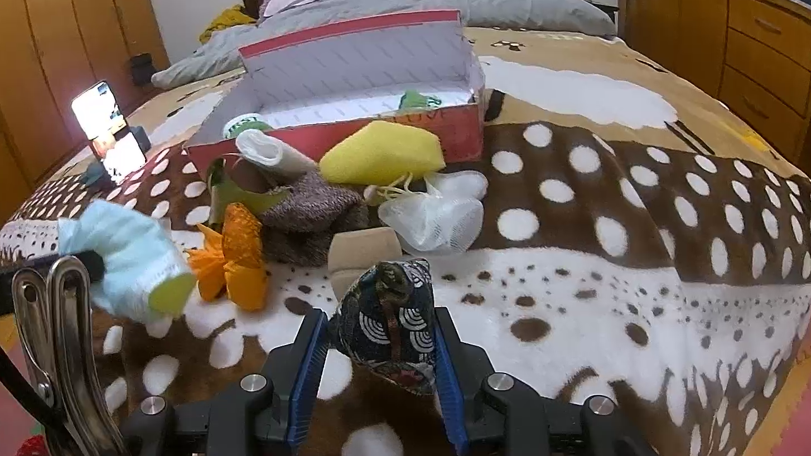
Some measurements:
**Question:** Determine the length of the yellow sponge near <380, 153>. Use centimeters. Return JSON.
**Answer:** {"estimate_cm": 8.0}

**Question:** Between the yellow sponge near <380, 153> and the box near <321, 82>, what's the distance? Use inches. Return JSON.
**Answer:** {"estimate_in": 10.3}

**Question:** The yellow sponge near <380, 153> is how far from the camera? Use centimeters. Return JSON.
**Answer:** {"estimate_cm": 19.1}

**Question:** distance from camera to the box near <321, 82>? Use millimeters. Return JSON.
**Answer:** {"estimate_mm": 398}

